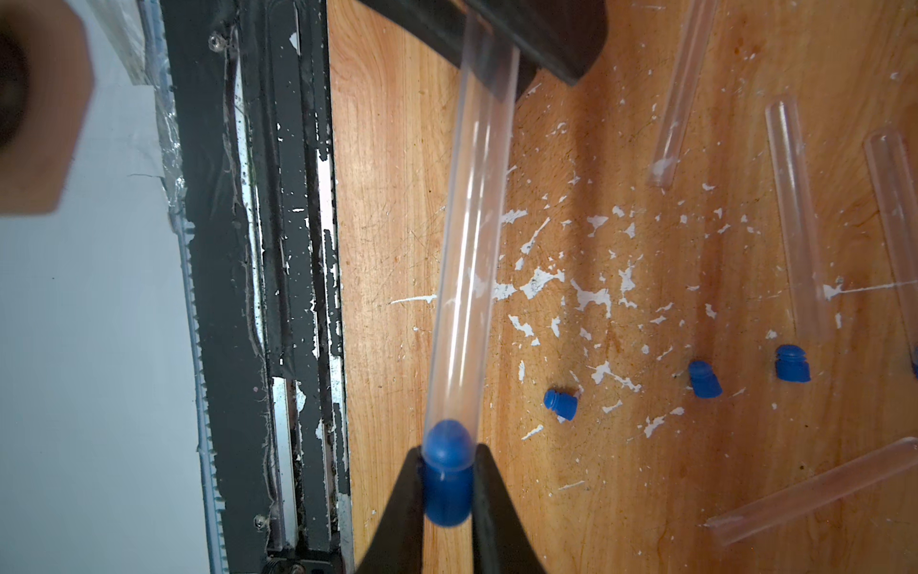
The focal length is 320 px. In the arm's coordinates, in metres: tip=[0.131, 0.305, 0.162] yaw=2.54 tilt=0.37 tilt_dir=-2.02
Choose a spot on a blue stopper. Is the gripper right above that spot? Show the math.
Blue stopper: pixel (446, 490)
Spot straight below the gripper: (462, 332)
Gap right in the image ≈ 0.000 m
Gap up in the image ≈ 0.006 m (as if seen from straight overhead; perspective puts the point's pixel below the landing spot)
Image right, in the arm's axes = (cos(yaw), sin(yaw)) = (cos(2.54), sin(2.54)) = (-0.824, 0.566)
Image up, in the arm's axes = (-sin(yaw), cos(yaw)) = (-0.566, -0.824)
Move = gap right × image right + gap up × image up = 0.000 × (-0.824, 0.566) + 0.006 × (-0.566, -0.824) = (-0.003, -0.005) m
Target = tip + move = (0.131, 0.305) + (-0.003, -0.005) = (0.128, 0.300) m
Length of the move = √((-0.003)² + (-0.005)²) = 0.006 m
Lined up (within 0.02 m)? 0.006 < 0.02, so yes
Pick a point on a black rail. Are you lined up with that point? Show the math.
Black rail: pixel (278, 299)
Spot straight below the gripper: (462, 332)
Gap right in the image ≈ -0.144 m
Gap up in the image ≈ 0.021 m
Image right, in the arm's axes = (cos(yaw), sin(yaw)) = (cos(2.54), sin(2.54)) = (-0.824, 0.566)
Image up, in the arm's axes = (-sin(yaw), cos(yaw)) = (-0.566, -0.824)
Move = gap right × image right + gap up × image up = -0.144 × (-0.824, 0.566) + 0.021 × (-0.566, -0.824) = (0.107, -0.099) m
Target = tip + move = (0.131, 0.305) + (0.107, -0.099) = (0.238, 0.206) m
Length of the move = √(0.107² + (-0.099)²) = 0.146 m
Lined up (within 0.02 m)? 0.146 ≥ 0.02, so no
